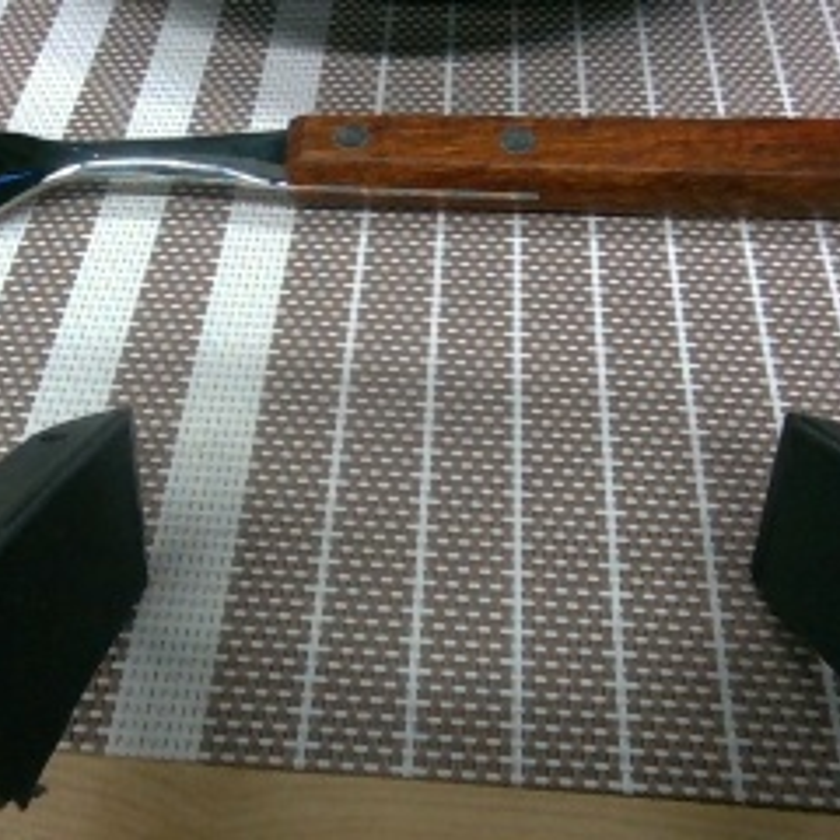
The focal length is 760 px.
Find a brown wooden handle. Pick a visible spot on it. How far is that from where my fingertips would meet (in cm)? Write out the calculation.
Where the fingertips would meet: at (433, 463), depth ~ 11.2 cm
Brown wooden handle: at (589, 166), depth ~ 12.0 cm
Forward = object depth - fingertip depth = 12.0 - 11.2 = 0.8 cm
Right of the fingertips ~ 2.5 cm
Down from the fingertips ~ -4.7 cm
Total distance = sqrt(forward**2 + right**2 + down**2) = sqrt(0.8**2 + 2.5**2 + (-4.7)**2) = 5.4 cm
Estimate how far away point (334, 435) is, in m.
0.110
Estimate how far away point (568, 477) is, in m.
0.107
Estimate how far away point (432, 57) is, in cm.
14.8
